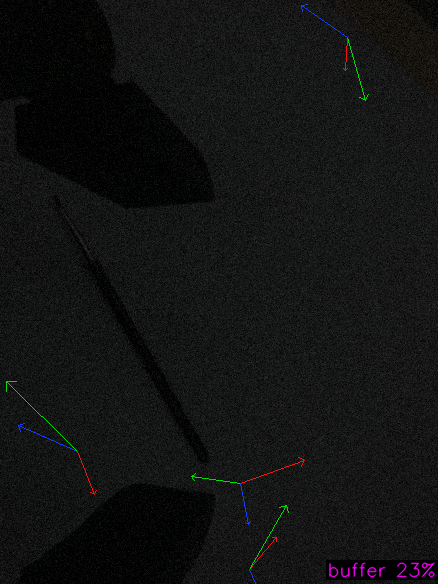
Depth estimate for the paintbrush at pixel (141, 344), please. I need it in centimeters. 19.7
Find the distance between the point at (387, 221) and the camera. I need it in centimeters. 27.9
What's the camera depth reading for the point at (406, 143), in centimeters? 30.0
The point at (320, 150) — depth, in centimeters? 26.6
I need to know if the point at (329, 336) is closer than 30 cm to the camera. yes
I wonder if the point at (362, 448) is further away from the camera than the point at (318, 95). no
